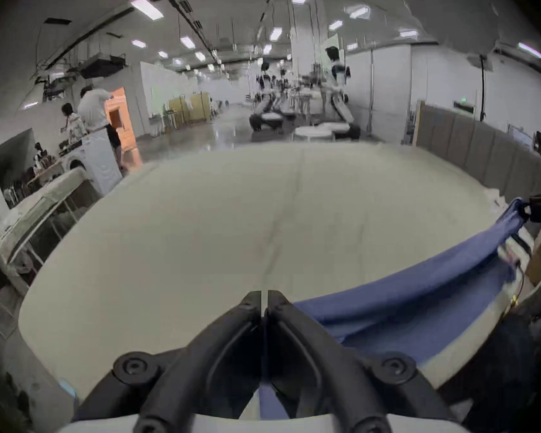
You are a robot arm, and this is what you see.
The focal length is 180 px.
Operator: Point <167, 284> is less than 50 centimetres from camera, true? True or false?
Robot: True
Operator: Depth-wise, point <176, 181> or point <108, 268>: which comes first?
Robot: Point <108, 268>
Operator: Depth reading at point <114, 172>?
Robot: Roughly 191.3 centimetres
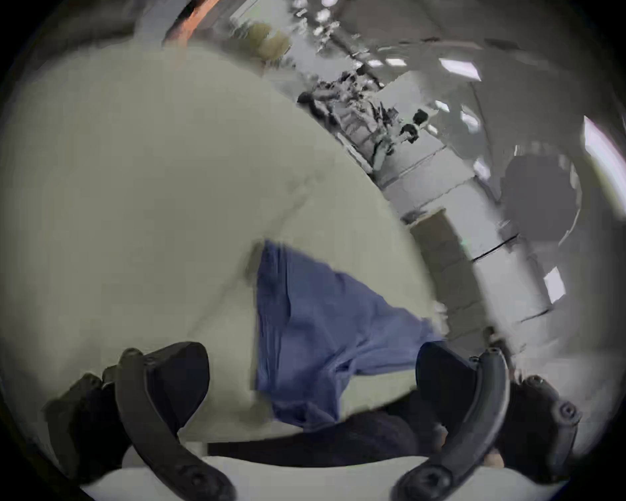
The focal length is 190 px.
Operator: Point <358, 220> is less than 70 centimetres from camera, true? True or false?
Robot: True
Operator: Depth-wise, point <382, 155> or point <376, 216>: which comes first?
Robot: Point <376, 216>
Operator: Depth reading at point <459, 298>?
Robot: Roughly 93.9 centimetres
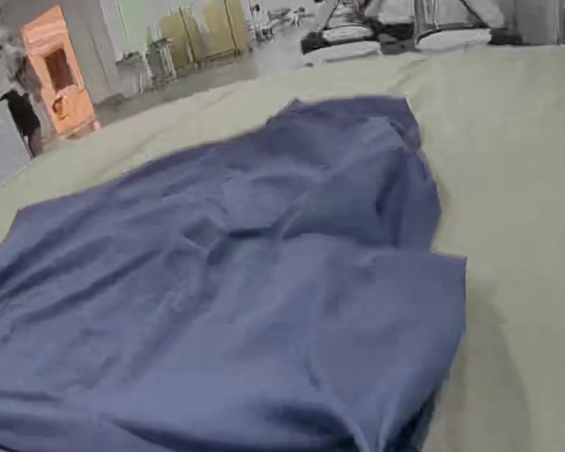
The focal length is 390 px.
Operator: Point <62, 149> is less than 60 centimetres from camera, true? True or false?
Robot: False
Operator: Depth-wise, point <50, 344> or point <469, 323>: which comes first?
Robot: Point <469, 323>
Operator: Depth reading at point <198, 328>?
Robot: Roughly 22.6 centimetres
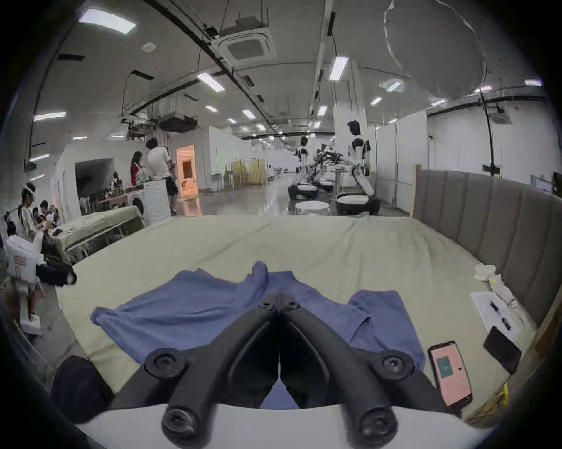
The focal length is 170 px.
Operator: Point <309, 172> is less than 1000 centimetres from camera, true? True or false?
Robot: True
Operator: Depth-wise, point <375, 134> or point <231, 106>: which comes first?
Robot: Point <375, 134>
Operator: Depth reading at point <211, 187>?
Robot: Roughly 684.4 centimetres
